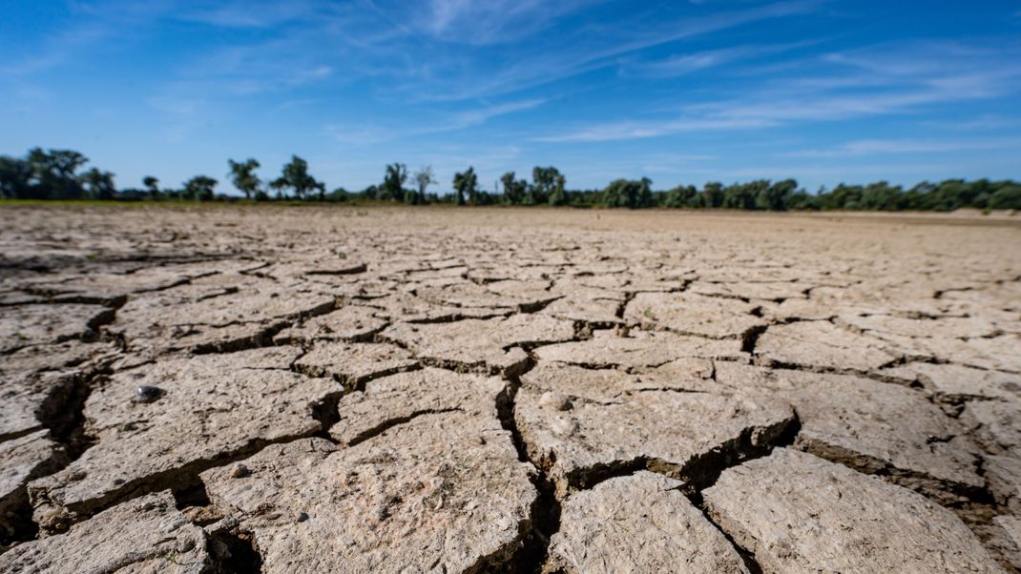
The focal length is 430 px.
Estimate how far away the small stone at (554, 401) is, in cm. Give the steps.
Endpoints: (539, 398), (571, 405)
Physical size ≈ 8.6 cm
Apparent size = √((571 − 539)² + (405 − 398)²) = 33 px
Depth = focal length × physical size / apparent size = 430 × 8.6 / 33 = 112.1 cm
